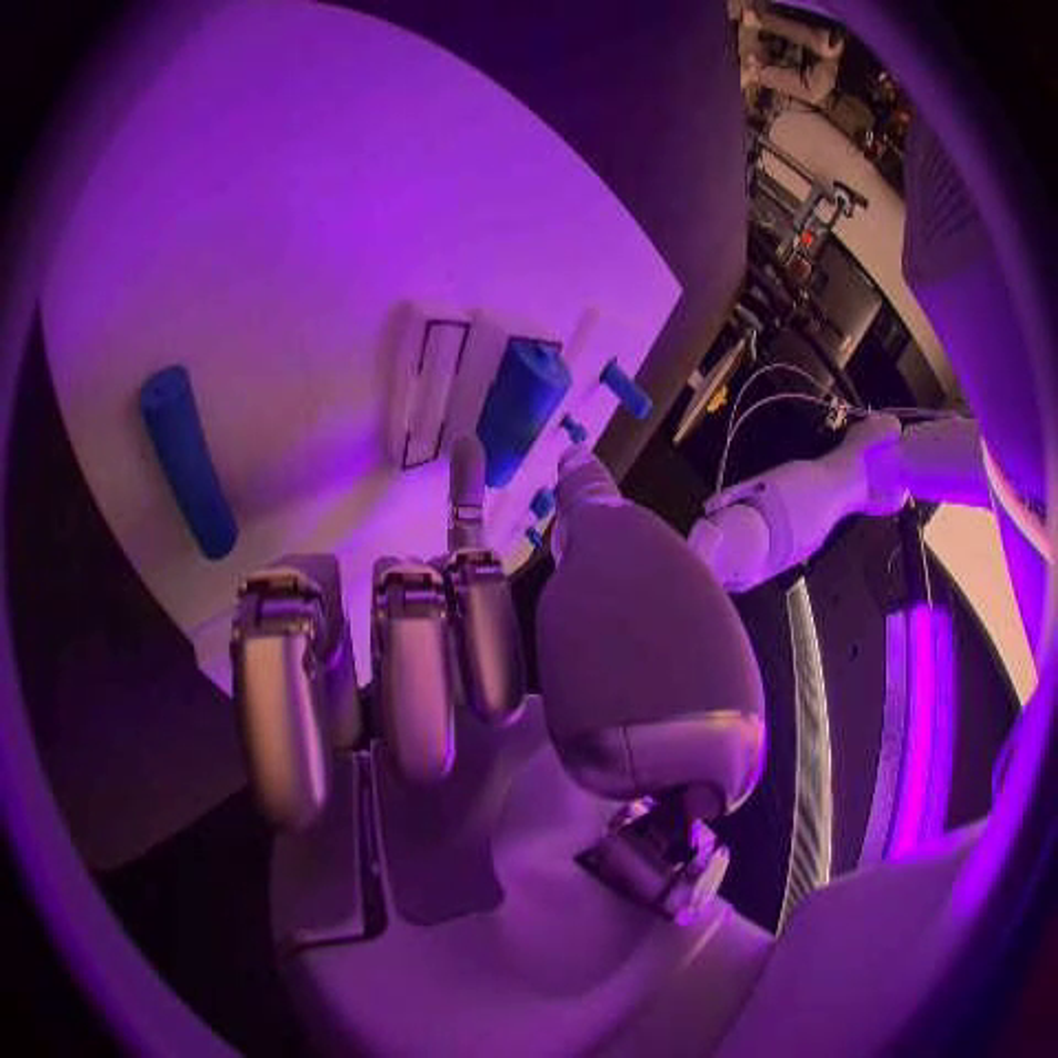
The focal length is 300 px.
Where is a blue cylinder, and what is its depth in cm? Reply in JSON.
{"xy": [530, 380], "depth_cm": 11.2}
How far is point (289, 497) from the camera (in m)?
0.095
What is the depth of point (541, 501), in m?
0.283
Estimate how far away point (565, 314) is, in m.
0.147
